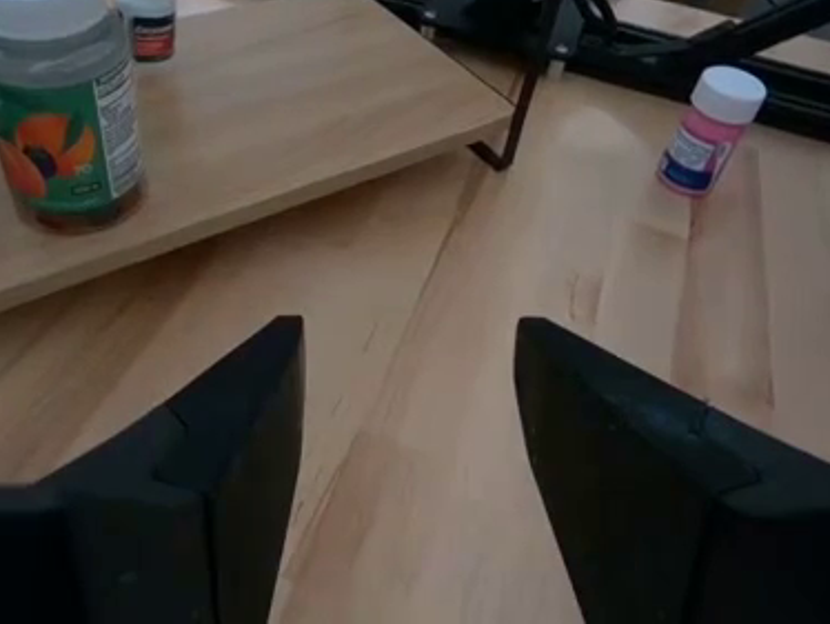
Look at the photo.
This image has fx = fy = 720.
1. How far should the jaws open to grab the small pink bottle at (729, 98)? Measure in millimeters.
35 mm
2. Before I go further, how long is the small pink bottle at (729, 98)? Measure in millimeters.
81 mm
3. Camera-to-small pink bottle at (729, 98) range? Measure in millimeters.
429 mm
